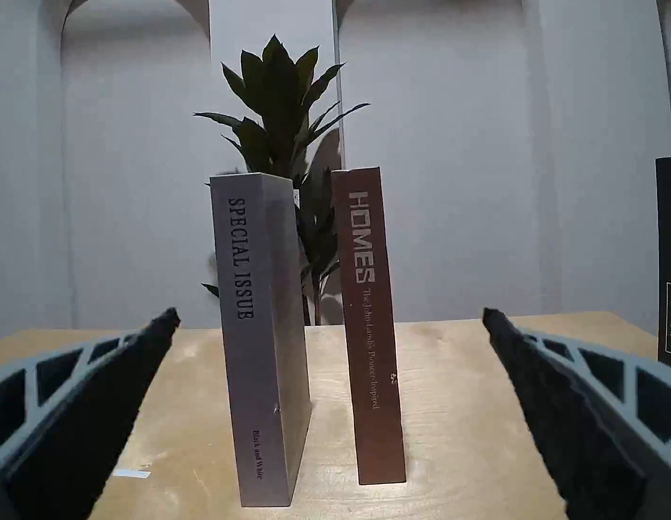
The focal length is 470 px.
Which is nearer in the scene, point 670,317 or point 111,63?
point 670,317

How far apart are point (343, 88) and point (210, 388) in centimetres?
154.3

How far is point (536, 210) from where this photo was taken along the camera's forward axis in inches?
73.30

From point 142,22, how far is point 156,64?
21.2cm

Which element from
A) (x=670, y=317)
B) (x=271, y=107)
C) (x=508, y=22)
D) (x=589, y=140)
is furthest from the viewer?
(x=508, y=22)

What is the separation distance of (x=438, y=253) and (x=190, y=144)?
1152 mm

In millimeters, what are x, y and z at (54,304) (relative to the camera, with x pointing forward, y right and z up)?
(1941, -1218, -209)

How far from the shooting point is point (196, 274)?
6.530 ft

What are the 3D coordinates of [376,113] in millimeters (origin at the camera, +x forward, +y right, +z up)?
(1879, 173, 604)

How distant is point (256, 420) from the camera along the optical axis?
0.373 meters

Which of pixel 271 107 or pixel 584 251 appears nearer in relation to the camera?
pixel 271 107

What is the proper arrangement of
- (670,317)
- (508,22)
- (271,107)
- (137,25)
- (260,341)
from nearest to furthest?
(260,341) < (670,317) < (271,107) < (508,22) < (137,25)

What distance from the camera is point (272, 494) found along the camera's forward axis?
38.2 cm

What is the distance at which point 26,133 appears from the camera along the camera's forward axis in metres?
1.796

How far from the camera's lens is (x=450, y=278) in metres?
1.934

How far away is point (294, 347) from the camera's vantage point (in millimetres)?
458

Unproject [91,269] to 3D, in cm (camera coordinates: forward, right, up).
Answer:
(204.0, -109.9, -5.6)

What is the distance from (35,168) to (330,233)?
127.6 cm

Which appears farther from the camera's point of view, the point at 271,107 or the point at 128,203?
the point at 128,203

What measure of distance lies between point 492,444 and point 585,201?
1.503 meters

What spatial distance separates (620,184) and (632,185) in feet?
0.159

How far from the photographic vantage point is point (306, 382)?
20.61 inches

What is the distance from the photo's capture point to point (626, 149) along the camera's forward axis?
5.348 feet
